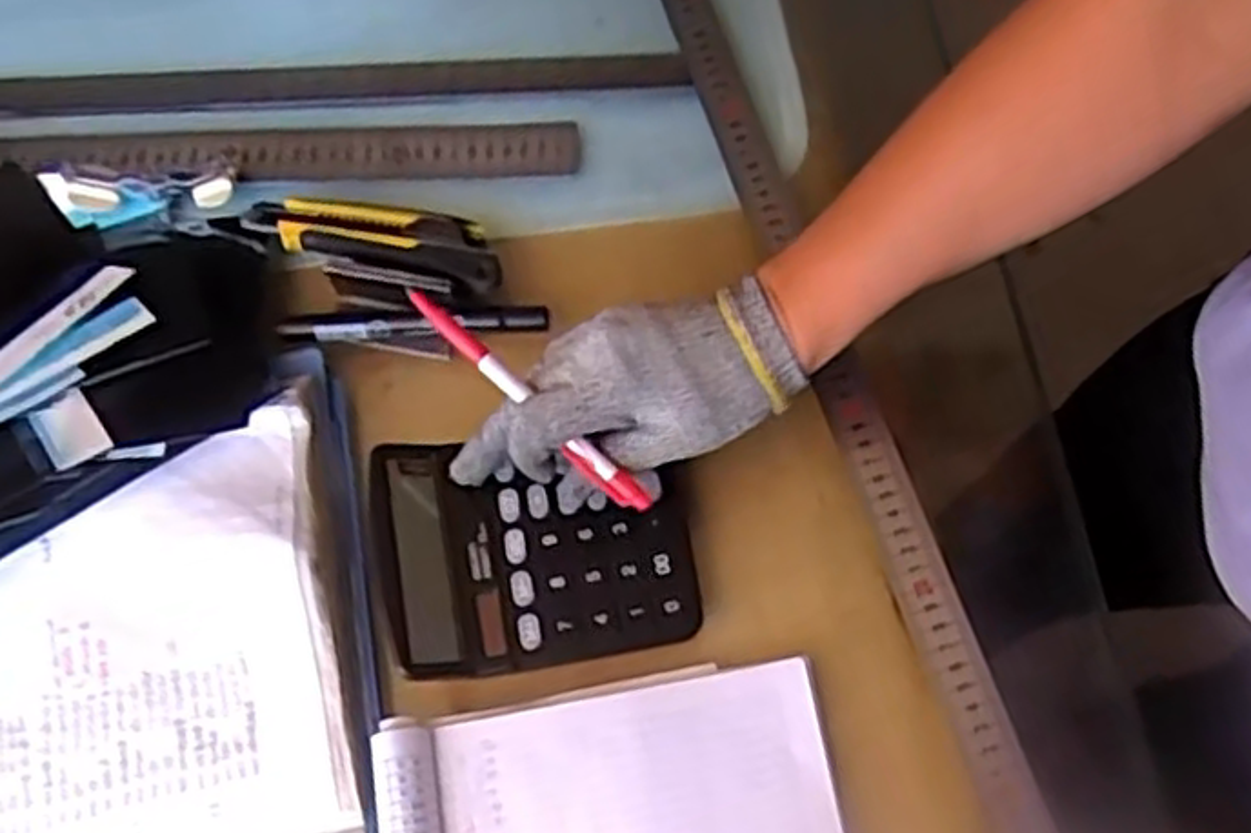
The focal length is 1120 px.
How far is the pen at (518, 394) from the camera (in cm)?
50.8
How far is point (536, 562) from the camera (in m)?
0.516
